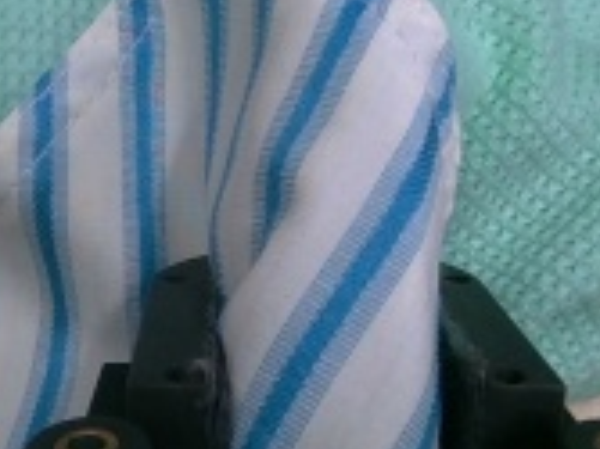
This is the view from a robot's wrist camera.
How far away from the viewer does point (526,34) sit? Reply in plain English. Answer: From the viewpoint of this photo, point (526,34) is 115 mm away.
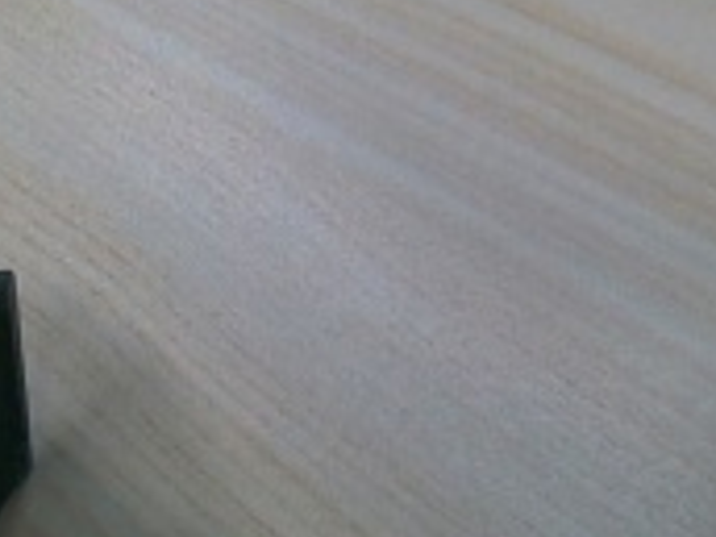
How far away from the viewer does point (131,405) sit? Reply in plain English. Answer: From the viewpoint of this photo, point (131,405) is 102 mm away.
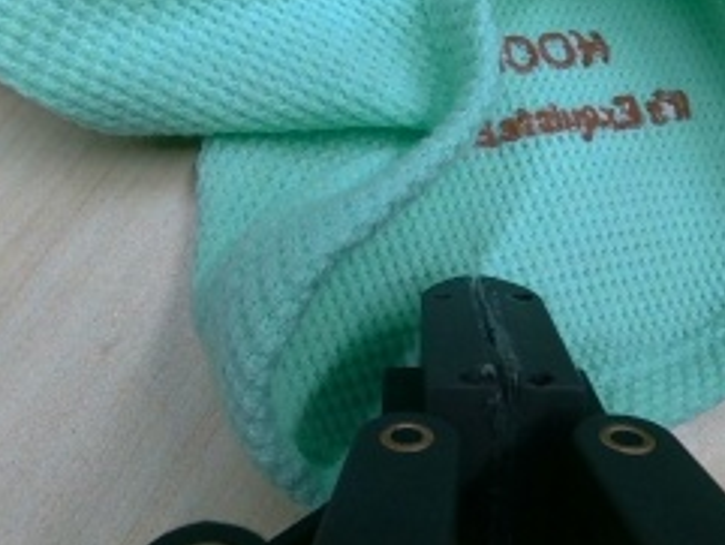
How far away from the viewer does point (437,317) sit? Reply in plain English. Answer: From the viewpoint of this photo, point (437,317) is 88 mm away.
